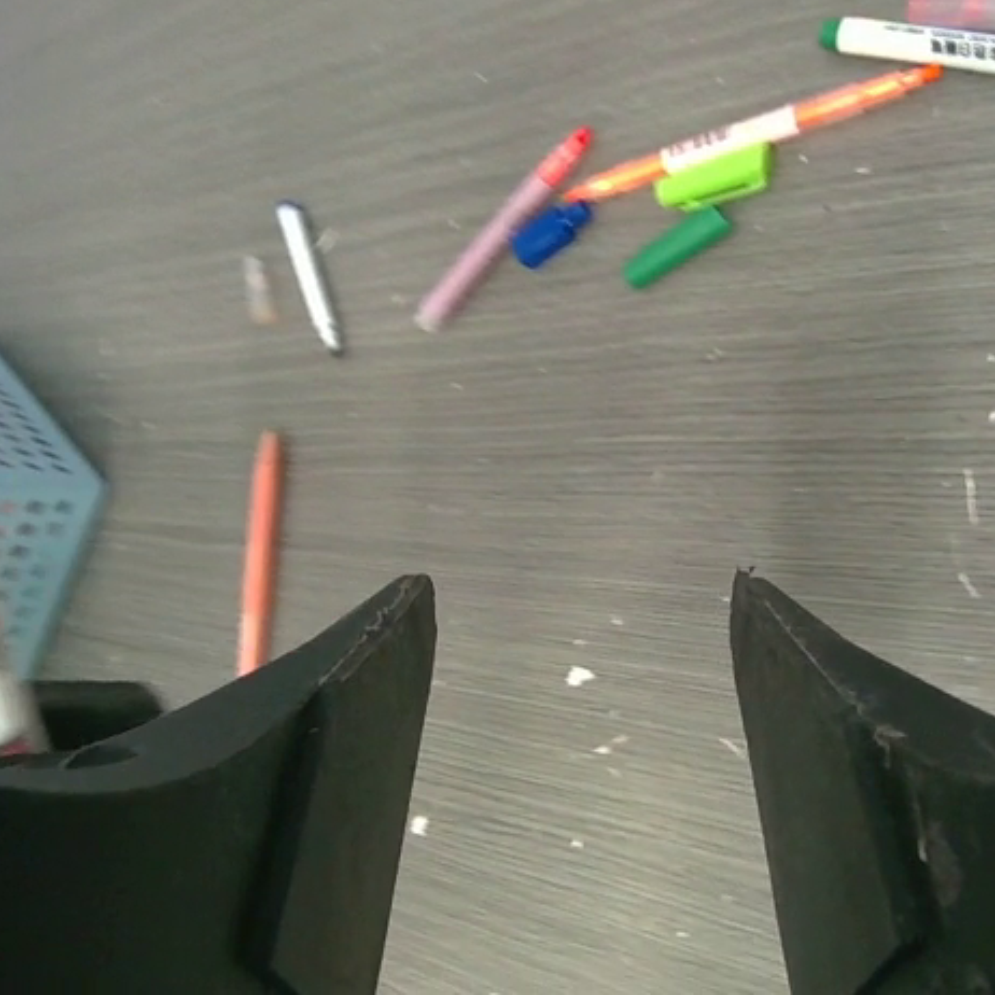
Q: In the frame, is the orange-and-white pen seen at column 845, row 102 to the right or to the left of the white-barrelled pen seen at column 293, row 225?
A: right
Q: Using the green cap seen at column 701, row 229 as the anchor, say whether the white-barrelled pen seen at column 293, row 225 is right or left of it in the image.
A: left
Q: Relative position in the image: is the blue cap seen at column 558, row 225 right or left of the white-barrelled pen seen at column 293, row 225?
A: right
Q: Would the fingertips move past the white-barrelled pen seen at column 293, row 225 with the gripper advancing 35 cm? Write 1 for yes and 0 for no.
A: 1
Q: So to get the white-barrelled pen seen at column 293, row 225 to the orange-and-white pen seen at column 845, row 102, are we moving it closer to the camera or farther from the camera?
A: closer
